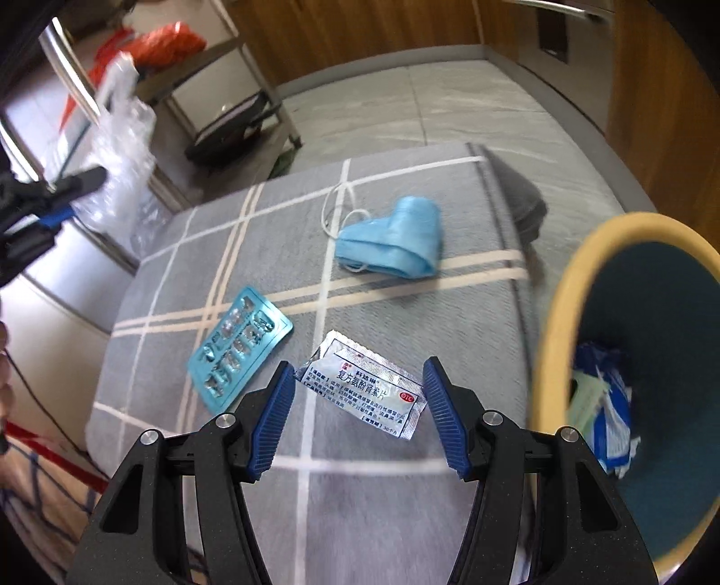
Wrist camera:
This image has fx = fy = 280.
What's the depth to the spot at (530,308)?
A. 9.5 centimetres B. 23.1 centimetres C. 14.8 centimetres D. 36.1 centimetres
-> C
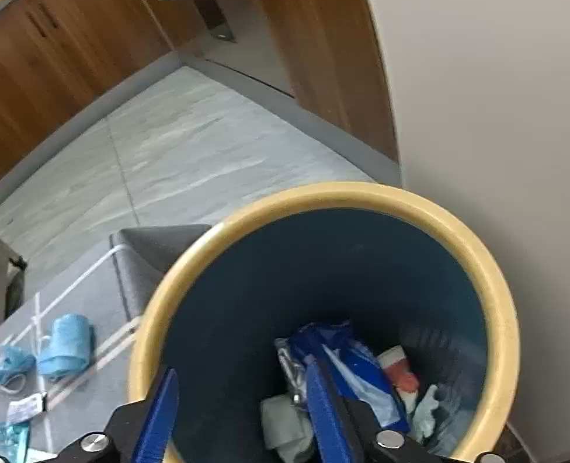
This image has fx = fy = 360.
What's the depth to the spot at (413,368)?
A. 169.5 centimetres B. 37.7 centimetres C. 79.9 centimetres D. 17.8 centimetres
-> B
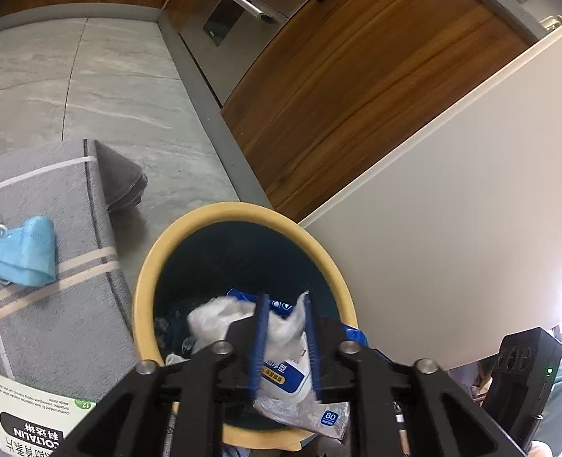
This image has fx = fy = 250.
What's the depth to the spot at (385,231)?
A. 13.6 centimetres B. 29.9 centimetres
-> B
